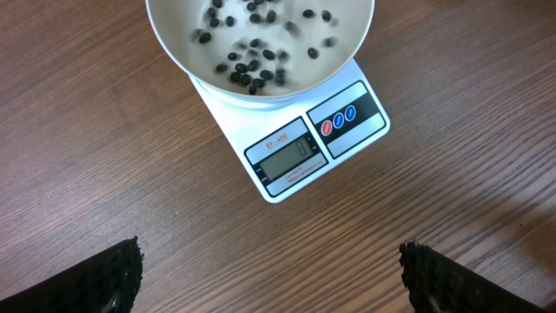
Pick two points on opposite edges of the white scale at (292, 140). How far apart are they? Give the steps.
Real size ≈ 15.0 cm
Edges: (230, 143), (357, 65)
Size in pixels = sqrt((357 - 230)^2 + (143 - 65)^2) = 149 px
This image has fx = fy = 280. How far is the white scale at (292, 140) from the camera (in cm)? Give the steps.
Depth = focal length * real size / size in pixels = 280 * 15.0 / 149 = 28.2 cm
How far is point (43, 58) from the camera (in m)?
0.29
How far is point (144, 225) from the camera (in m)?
0.29
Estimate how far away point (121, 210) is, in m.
0.29
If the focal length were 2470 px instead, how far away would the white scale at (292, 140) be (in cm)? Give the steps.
Depth = focal length * real size / size in pixels = 2470 * 15.0 / 149 = 248.7 cm
